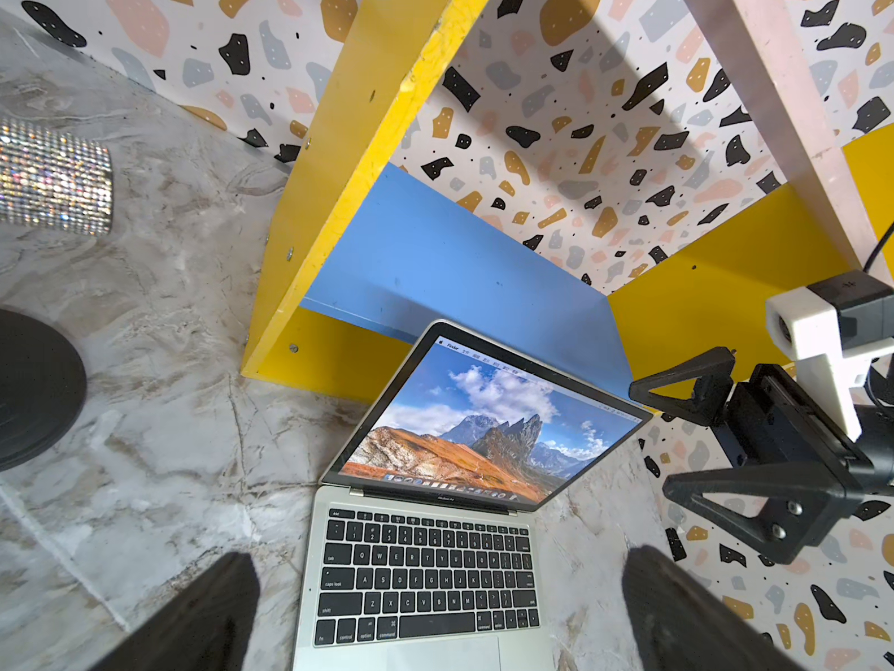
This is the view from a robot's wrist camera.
<question>Please estimate how far the laptop lid lies ahead of the gripper tips along its pointing axis.</question>
<answer>~219 mm</answer>
<question>The laptop lid, left or right of the fingertips, and how much?</question>
<answer>right 36 mm</answer>
